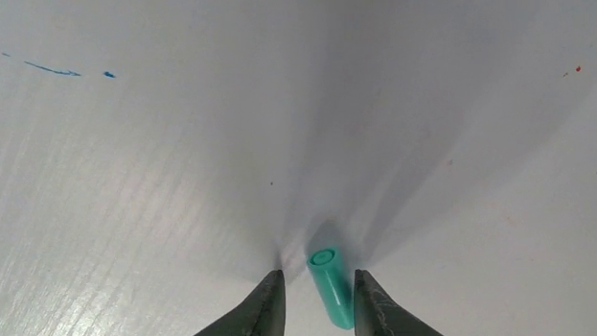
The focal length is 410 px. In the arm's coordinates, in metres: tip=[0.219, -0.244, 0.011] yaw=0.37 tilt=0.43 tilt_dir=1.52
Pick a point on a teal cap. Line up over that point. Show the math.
Teal cap: at (325, 262)
Where the gripper would land: (318, 278)
Offset right in the picture ≈ 0.002 m
Offset up in the picture ≈ 0.006 m
Picture right, in the arm's axes = (cos(yaw), sin(yaw)) = (cos(0.37), sin(0.37)) = (0.932, 0.362)
Picture up, in the arm's axes = (-sin(yaw), cos(yaw)) = (-0.362, 0.932)
Move = offset right * picture right + offset up * picture up = 0.002 * (0.932, 0.362) + 0.006 * (-0.362, 0.932) = (0.000, 0.006) m
Target = tip + move = (0.219, -0.244) + (0.000, 0.006) = (0.219, -0.238) m
Length of the move = sqrt(0.000^2 + 0.006^2) = 0.006 m
Already lined up (within 0.02 m)? 0.006 < 0.02, so yes
